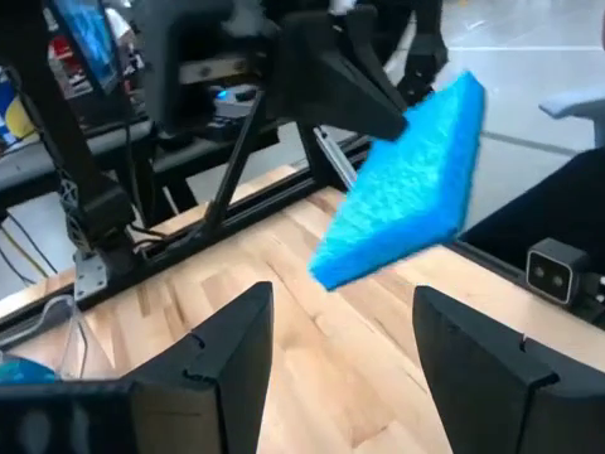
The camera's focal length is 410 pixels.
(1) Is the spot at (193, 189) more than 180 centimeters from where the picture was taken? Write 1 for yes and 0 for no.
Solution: 0
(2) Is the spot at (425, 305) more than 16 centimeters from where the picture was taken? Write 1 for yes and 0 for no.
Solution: 0
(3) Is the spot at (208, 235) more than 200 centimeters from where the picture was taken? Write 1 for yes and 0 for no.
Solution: 0
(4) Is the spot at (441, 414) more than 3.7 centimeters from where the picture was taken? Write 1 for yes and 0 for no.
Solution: 1
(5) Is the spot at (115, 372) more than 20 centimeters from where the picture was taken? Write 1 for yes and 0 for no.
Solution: 1
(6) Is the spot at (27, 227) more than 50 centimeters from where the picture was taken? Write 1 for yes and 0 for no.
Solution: 1
